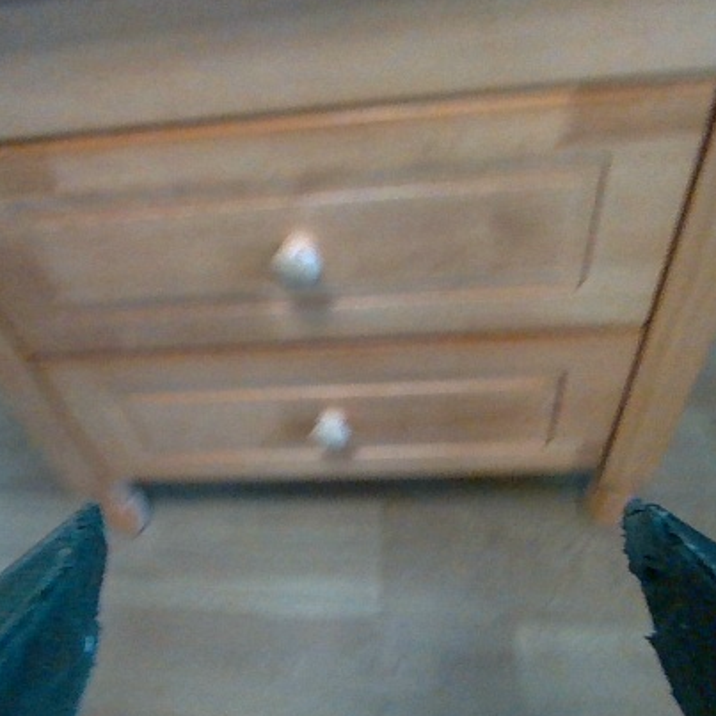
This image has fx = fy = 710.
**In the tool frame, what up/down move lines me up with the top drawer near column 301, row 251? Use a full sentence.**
For the arm to point straight at the top drawer near column 301, row 251, its up/down shift in gripper coordinates is 5.8 cm down.

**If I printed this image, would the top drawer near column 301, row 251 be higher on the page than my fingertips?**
Yes.

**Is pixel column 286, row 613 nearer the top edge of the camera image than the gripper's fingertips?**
No.

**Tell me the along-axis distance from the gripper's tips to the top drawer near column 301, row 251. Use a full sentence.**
Projected onto the approach axis, the distance from the fingertips to the top drawer near column 301, row 251 comes to 25.6 cm.

